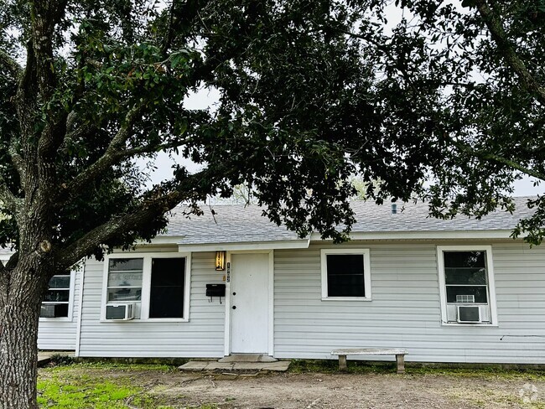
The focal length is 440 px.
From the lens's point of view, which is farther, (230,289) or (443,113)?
(230,289)

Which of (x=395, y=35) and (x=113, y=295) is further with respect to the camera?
(x=113, y=295)

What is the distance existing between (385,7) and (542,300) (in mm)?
6076

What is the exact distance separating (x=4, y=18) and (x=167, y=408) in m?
5.18

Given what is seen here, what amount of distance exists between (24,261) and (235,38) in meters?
3.16

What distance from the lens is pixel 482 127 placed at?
5.75 meters

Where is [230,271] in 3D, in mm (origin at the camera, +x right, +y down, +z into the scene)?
(-865, 1361, 9062)

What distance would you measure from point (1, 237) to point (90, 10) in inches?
122

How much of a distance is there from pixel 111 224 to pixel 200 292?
4.61 meters

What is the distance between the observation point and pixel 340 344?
851cm

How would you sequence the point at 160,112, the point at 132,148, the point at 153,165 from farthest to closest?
1. the point at 153,165
2. the point at 132,148
3. the point at 160,112

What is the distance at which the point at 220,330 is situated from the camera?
348 inches

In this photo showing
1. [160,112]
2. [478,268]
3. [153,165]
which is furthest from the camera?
[478,268]

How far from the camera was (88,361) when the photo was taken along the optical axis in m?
8.96

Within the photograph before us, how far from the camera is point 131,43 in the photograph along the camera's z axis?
221 inches

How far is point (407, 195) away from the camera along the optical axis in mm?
5840

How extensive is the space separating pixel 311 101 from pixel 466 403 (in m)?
4.38

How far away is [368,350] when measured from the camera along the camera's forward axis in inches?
309

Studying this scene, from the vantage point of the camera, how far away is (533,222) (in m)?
5.70

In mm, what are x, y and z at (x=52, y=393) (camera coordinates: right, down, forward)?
(-3132, 2691, 6316)

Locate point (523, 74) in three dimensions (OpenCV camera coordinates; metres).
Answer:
(2.23, -1.16, 3.94)

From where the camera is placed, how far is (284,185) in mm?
6297

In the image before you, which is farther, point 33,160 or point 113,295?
point 113,295
